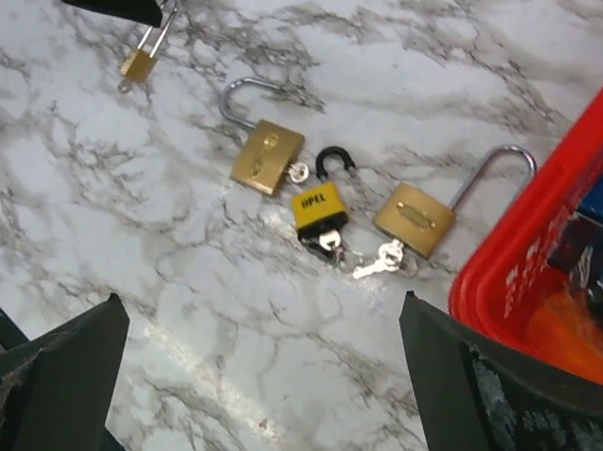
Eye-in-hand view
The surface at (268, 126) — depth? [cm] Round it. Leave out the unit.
49

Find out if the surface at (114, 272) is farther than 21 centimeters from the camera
Yes.

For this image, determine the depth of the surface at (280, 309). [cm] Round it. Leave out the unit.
45

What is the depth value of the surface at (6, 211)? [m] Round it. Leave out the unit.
0.56

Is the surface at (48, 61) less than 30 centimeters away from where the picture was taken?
No.

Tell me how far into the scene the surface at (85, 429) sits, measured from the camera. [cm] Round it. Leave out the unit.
12

